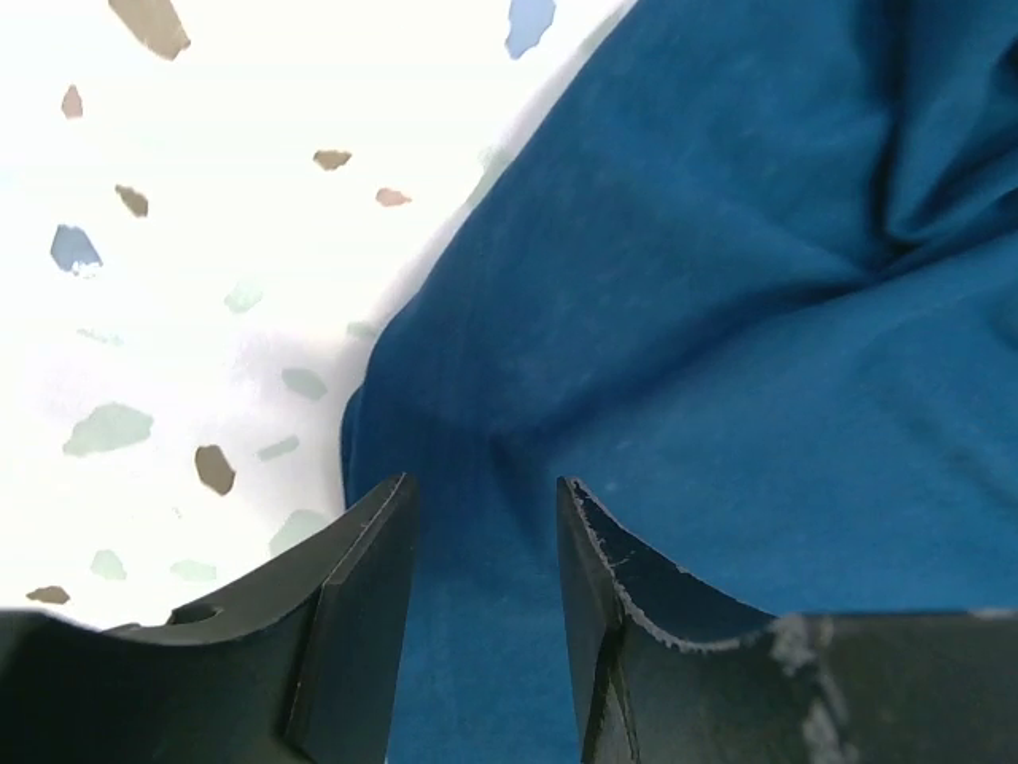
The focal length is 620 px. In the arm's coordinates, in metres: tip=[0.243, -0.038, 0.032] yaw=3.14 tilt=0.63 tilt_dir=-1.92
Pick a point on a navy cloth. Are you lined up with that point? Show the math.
Navy cloth: pixel (726, 303)
Spot straight below the gripper: (462, 444)
Offset right in the image ≈ 0.083 m
Offset up in the image ≈ 0.038 m
Image right, in the arm's axes = (cos(yaw), sin(yaw)) = (cos(3.14), sin(3.14)) = (-1.000, 0.002)
Image up, in the arm's axes = (-sin(yaw), cos(yaw)) = (-0.002, -1.000)
Move = offset right × image right + offset up × image up = 0.083 × (-1.000, 0.002) + 0.038 × (-0.002, -1.000) = (-0.083, -0.038) m
Target = tip + move = (0.243, -0.038) + (-0.083, -0.038) = (0.160, -0.076) m
Length of the move = √((-0.083)² + (-0.038)²) = 0.091 m
Lined up (within 0.02 m)? 0.091 ≥ 0.02, so no
